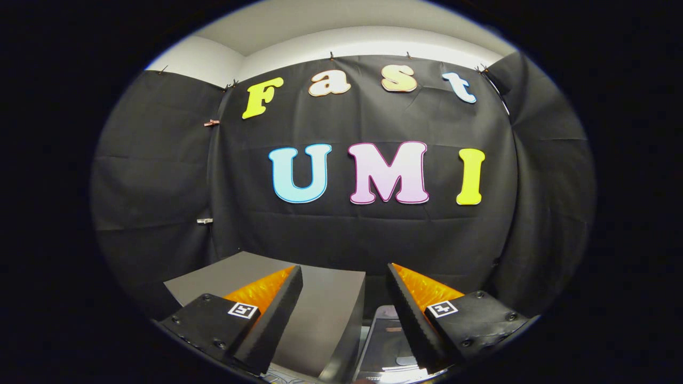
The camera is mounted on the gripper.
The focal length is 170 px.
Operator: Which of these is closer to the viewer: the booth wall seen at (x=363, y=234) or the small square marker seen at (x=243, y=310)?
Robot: small square marker
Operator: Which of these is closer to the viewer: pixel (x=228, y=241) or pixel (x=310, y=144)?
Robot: pixel (x=310, y=144)
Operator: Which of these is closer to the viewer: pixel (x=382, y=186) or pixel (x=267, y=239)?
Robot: pixel (x=382, y=186)
